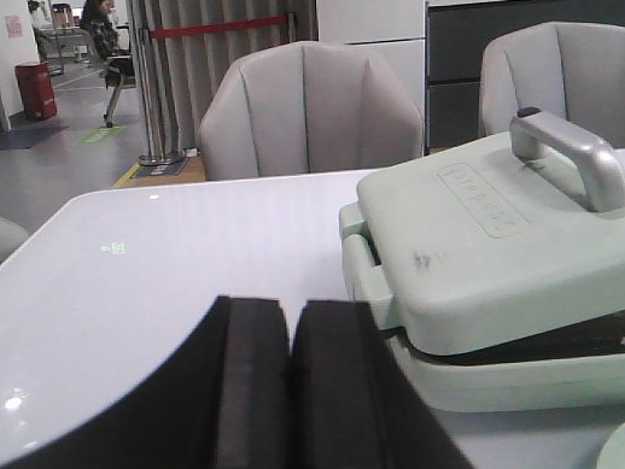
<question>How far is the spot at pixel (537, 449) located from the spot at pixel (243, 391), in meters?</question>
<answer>Approx. 0.333 m</answer>
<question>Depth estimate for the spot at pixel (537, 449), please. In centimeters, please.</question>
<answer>Approx. 36.8 cm</answer>
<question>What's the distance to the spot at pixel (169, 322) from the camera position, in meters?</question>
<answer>Approx. 0.539 m</answer>
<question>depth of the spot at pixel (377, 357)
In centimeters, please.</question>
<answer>Approx. 9.7 cm</answer>
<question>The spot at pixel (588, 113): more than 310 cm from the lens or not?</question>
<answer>Nope</answer>
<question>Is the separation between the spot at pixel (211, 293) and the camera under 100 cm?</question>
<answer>Yep</answer>
